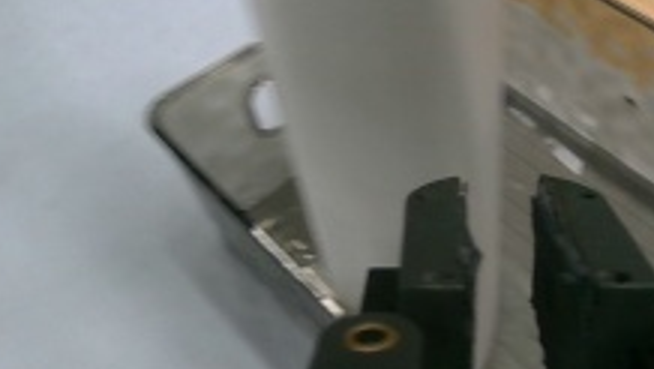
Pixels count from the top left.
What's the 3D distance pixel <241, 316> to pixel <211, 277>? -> 2.3 centimetres
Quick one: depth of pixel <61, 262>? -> 29.4 centimetres
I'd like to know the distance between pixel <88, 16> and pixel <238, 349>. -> 23.1 centimetres
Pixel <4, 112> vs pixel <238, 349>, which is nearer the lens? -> pixel <238, 349>
